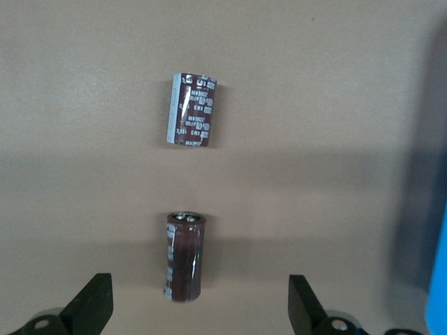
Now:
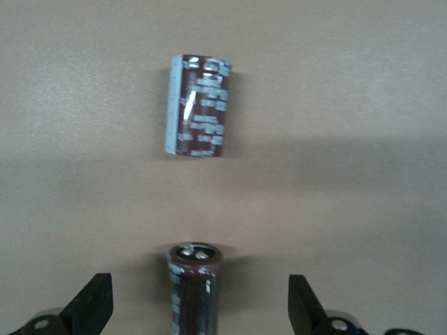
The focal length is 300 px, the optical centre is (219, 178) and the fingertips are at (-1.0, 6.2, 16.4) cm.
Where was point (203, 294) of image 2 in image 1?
[191, 246]
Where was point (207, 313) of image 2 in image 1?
[194, 259]
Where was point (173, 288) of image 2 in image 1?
[169, 241]
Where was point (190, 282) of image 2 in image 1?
[182, 237]
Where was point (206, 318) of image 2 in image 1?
[192, 263]
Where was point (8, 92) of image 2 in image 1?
[50, 93]
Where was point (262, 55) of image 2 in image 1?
[240, 72]
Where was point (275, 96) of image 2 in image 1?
[249, 103]
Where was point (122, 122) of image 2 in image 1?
[135, 118]
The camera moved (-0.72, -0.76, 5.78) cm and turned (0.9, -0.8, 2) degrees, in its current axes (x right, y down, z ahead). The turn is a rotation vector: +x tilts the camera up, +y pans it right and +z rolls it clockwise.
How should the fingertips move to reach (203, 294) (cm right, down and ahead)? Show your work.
Match in image 1: (191, 246)
Lens distortion: small
With the camera's turn undone = (191, 246) rotated by (-0.9, 0.8, -2) degrees = (198, 252)
Parallax in y = 252 - 294 = -42 px
Pixels from centre = 252 - 178 = 74 px
Depth = (focal length * move down - pixels from centre * move ahead) / parallax = (300 * (-0.76) - 74 * 5.78) / (-42) = (-228 - 427.72) / (-42) = -655.72 / (-42) = 15.6 cm
Right of the camera = (x - centre x) * depth / focal length = (203 - 219) * 15.6 / 300 = -0.8 cm
Down from the camera = (y - centre y) * depth / focal length = (294 - 178) * 15.6 / 300 = 6.0 cm
From the fingertips = (right, down, depth) - fingertips = (-0.8, 6.0, 15.6) - (-1.0, 6.2, 16.4) = (0.2, -0.2, -0.8) cm
Between the fingers? yes
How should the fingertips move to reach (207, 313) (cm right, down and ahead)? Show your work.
Match in image 1: (194, 259)
Lens distortion: small
With the camera's turn undone = (194, 259) rotated by (-0.9, 0.8, -2) degrees = (201, 265)
Parallax in y = 265 - 313 = -48 px
Pixels from centre = 265 - 178 = 87 px
Depth = (focal length * move down - pixels from centre * move ahead) / parallax = (300 * (-0.76) - 87 * 5.78) / (-48) = (-228 - 502.86) / (-48) = -730.86 / (-48) = 15.2 cm
Right of the camera = (x - centre x) * depth / focal length = (207 - 219) * 15.2 / 300 = -0.6 cm
Down from the camera = (y - centre y) * depth / focal length = (313 - 178) * 15.2 / 300 = 6.8 cm
From the fingertips = (right, down, depth) - fingertips = (-0.6, 6.8, 15.2) - (-1.0, 6.2, 16.4) = (0.4, 0.6, -1.2) cm
Between the fingers? yes
